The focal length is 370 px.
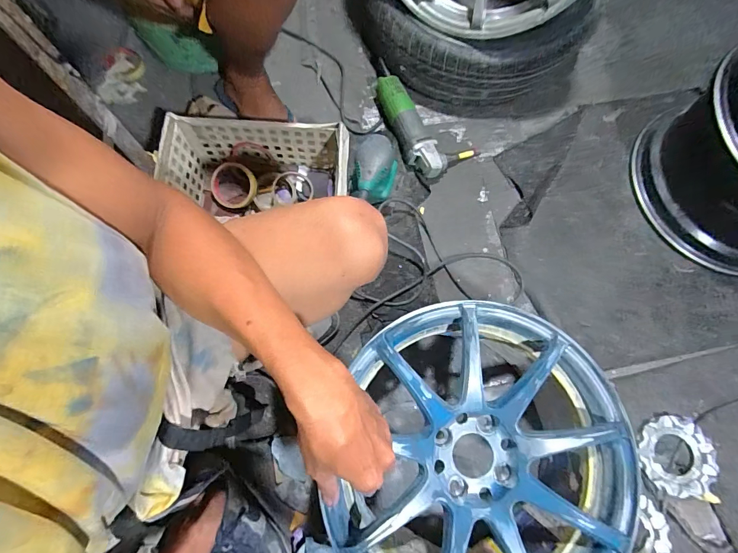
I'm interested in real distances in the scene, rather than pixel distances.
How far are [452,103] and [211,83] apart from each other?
603mm

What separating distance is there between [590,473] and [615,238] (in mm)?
511

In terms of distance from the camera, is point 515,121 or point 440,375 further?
point 515,121

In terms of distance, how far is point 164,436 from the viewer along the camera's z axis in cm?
38.8

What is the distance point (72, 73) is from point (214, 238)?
0.36 metres

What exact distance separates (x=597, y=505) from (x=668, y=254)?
0.56 metres

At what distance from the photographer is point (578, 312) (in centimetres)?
75.7

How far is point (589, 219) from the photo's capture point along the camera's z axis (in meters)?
0.82

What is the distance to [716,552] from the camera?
0.65 meters

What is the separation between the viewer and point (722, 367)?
72.9cm

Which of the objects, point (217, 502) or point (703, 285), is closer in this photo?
point (217, 502)

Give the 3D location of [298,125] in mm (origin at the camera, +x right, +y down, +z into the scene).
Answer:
(-133, -284, 692)

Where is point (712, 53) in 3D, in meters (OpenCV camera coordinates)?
(0.868, -0.564, 0.934)

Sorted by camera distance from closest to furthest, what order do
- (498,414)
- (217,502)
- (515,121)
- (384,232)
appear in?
(384,232), (498,414), (217,502), (515,121)

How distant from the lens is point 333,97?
887 millimetres

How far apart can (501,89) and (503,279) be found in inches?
16.85

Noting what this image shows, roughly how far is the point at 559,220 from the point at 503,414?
0.49 metres

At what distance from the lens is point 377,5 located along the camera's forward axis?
2.752 feet

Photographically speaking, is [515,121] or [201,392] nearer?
[201,392]

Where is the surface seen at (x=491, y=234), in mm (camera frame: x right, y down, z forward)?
(265, -92, 800)

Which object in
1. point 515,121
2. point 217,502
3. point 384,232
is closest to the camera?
point 384,232

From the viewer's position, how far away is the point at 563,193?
832 millimetres

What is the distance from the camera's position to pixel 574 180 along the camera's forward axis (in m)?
0.84
